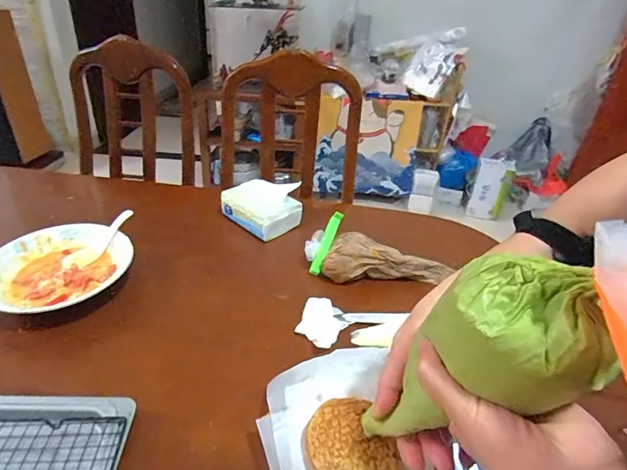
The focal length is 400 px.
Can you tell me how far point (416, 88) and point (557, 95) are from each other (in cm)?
81.5

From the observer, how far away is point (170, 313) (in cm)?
55.3

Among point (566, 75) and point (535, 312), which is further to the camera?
point (566, 75)

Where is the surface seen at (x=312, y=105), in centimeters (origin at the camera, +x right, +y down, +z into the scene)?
(-0.4, -32.5, 99.5)

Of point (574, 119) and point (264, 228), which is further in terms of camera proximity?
point (574, 119)

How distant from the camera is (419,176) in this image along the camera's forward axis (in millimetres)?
2230

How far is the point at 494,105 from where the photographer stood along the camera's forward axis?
89.30 inches

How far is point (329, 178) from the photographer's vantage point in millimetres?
2230

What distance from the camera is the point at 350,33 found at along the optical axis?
84.36 inches

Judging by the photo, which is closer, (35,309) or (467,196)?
(35,309)

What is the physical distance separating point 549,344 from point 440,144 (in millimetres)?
2146

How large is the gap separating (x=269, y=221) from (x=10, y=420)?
1.441 feet

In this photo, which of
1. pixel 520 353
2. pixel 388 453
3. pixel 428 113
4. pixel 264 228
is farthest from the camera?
pixel 428 113

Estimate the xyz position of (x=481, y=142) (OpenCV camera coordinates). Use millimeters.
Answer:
(933, -518, 2327)

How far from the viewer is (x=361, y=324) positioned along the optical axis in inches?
21.24

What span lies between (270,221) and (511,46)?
79.56 inches

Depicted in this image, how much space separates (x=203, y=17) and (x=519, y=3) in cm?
152.8

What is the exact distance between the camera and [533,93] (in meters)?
2.27

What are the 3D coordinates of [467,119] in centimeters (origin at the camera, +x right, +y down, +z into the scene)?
(81.4, -61.6, 220.2)

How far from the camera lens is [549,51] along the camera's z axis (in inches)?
85.19

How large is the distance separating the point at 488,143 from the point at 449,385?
7.654ft

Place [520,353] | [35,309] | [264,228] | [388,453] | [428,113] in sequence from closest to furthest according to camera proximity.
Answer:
[520,353] → [388,453] → [35,309] → [264,228] → [428,113]

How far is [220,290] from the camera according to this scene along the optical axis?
0.61 meters
